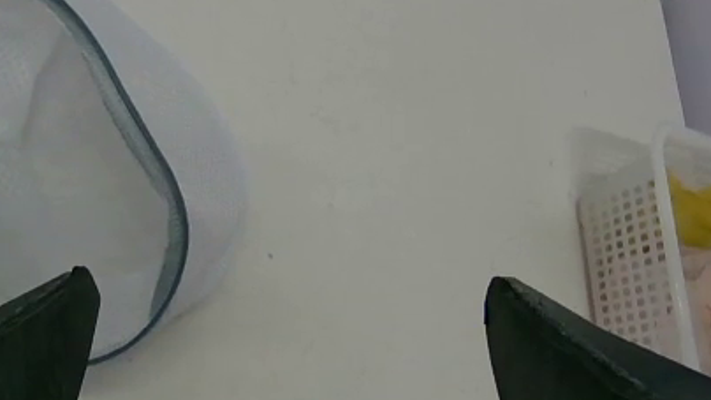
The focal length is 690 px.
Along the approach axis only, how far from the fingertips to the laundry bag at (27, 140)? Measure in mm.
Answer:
Approximately 147 mm.
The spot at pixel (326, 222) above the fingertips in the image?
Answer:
Yes.
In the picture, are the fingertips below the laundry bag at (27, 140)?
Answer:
Yes.
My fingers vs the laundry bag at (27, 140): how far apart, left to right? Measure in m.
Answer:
0.133 m to the left, roughly.
